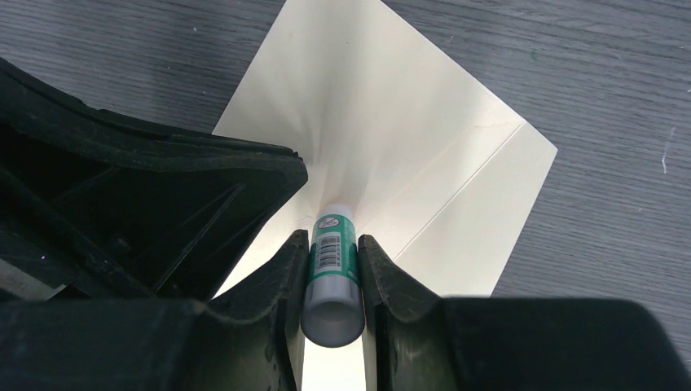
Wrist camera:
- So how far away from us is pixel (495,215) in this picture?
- 169 mm
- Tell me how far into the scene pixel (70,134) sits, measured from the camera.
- 73 mm
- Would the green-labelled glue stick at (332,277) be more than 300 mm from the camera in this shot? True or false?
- False
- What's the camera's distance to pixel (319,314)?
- 106 mm
